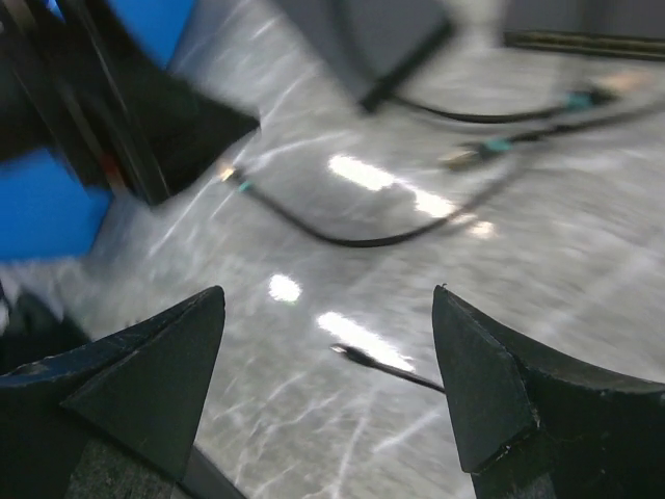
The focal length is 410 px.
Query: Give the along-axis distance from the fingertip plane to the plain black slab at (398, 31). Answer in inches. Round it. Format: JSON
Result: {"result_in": 10}
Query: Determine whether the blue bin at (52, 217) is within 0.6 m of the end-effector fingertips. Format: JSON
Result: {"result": true}
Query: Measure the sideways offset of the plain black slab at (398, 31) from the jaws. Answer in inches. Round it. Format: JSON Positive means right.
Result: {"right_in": 2}
